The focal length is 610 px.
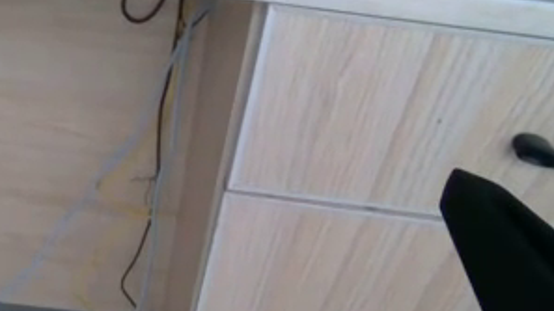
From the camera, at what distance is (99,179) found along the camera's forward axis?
1.004 meters

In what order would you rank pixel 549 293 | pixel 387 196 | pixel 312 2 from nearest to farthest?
pixel 549 293, pixel 312 2, pixel 387 196

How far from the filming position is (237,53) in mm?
395

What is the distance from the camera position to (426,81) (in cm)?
37.0

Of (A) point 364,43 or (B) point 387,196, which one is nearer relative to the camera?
(A) point 364,43

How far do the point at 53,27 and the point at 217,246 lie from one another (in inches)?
21.68

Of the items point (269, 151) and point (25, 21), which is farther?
point (25, 21)

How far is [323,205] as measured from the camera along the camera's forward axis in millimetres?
423

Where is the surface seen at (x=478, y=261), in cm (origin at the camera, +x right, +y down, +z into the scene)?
(3.7, 2.0, 12.5)

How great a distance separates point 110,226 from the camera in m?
1.069

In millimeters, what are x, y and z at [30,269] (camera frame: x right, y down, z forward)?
(-475, 218, 1134)

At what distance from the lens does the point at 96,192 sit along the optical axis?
1021 millimetres

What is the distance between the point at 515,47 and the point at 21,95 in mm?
751

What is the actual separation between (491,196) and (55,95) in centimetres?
88.0

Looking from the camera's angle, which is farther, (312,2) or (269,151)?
(269,151)

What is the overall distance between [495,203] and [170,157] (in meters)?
0.874

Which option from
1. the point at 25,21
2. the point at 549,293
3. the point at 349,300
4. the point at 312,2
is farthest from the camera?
the point at 25,21

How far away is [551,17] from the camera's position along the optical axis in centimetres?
34.8

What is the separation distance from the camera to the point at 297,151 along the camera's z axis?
393 mm

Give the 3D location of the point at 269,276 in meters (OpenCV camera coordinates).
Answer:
(-0.007, 0.090, 0.464)

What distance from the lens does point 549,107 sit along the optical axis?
38.8 centimetres

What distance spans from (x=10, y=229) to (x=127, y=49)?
43.8cm

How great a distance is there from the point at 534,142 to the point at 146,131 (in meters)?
0.662
